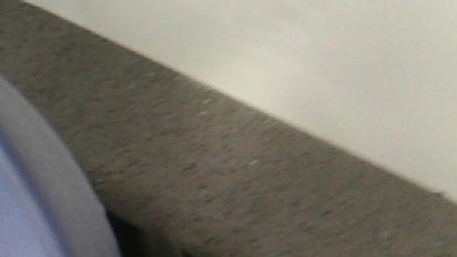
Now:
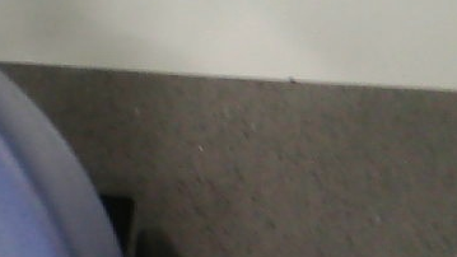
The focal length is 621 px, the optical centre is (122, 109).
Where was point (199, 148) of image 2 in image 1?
[311, 227]
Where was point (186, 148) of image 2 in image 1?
[297, 221]
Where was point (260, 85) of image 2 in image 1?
[400, 179]
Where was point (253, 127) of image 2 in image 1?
[381, 226]
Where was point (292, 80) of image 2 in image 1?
[437, 186]
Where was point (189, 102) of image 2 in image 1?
[313, 168]
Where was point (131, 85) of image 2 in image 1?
[251, 123]
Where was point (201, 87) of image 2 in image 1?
[331, 155]
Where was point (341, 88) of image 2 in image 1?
out of view
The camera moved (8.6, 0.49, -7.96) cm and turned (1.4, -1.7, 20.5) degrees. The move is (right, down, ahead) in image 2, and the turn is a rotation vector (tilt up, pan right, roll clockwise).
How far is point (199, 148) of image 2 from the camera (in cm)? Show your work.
Match in image 1: (311, 227)
Lens distortion: small
Without the rotation = (311, 227) rotated by (-1.4, 1.7, -20.5) degrees = (364, 166)
Disparity in x = 364 - 199 = 165 px
Pixels from centre = 364 - 122 = 242 px
Depth = (focal length · move right - pixels from centre · move ahead) / disparity = (621 · 8.6 - 242 · (-7.96)) / 165 = (5340.6 - (-1926.32)) / 165 = 7266.92 / 165 = 44.0 cm
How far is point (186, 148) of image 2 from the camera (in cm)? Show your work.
Match in image 1: (297, 221)
Lens distortion: small
Without the rotation = (297, 221) rotated by (-1.4, 1.7, -20.5) degrees = (349, 165)
Disparity in x = 349 - 186 = 163 px
Pixels from centre = 349 - 122 = 227 px
Depth = (focal length · move right - pixels from centre · move ahead) / disparity = (621 · 8.6 - 227 · (-7.96)) / 163 = (5340.6 - (-1806.92)) / 163 = 7147.52 / 163 = 43.8 cm
